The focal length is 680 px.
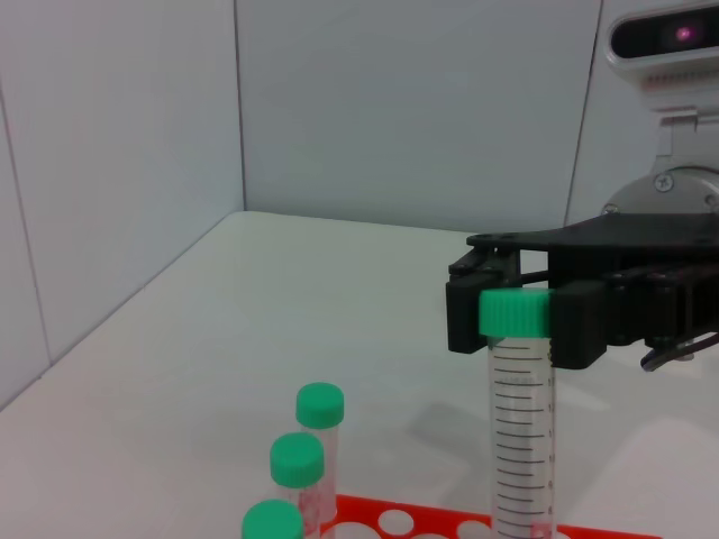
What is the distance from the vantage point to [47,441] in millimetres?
436

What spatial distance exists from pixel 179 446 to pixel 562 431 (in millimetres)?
255

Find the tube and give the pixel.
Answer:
(520, 449)

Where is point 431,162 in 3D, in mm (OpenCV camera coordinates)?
(91, -125, 775)

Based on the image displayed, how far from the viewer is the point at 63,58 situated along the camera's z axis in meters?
0.474

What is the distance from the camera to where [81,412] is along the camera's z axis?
1.523 feet

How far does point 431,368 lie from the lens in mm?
531

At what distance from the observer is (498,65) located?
2.363 ft

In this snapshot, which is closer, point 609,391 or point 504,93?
point 609,391

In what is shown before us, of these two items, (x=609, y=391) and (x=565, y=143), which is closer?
(x=609, y=391)

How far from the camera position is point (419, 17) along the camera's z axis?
0.714m

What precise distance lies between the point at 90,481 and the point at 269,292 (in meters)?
0.262

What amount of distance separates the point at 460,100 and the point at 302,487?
1.868 ft

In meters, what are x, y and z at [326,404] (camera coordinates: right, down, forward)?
(-0.011, 0.056, 0.290)

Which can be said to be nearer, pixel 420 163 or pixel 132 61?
pixel 132 61

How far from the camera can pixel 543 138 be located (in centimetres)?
74.4

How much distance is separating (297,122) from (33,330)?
15.75 inches

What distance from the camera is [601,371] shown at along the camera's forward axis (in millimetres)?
538
